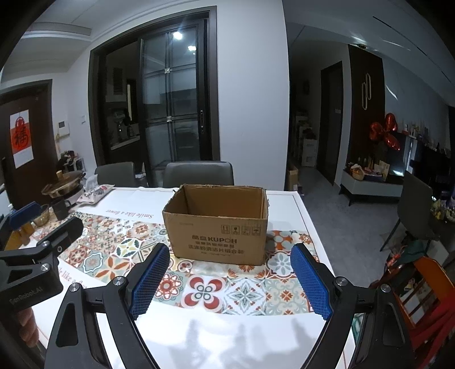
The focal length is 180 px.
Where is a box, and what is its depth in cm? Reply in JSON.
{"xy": [217, 230], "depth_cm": 36.7}
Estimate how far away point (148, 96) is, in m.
1.41
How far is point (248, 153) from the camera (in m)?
1.50
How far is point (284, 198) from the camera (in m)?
0.73
